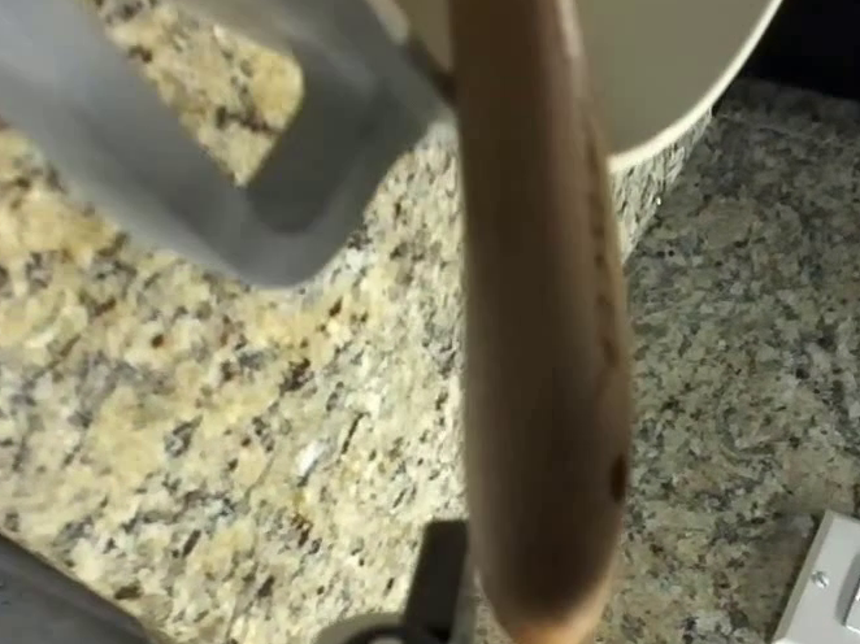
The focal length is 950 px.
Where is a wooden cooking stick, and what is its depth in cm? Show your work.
Pixel: (548, 346)
Endpoints: (465, 326), (625, 320)
Apparent span = √((625 - 465)² + (326 - 320)²) = 160 px
True span ≈ 2.0 cm
Depth = focal length · true span / apparent span = 950 · 2.0 / 160 = 11.9 cm
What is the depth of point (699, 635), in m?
0.41
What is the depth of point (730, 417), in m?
0.46
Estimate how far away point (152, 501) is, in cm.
25.4
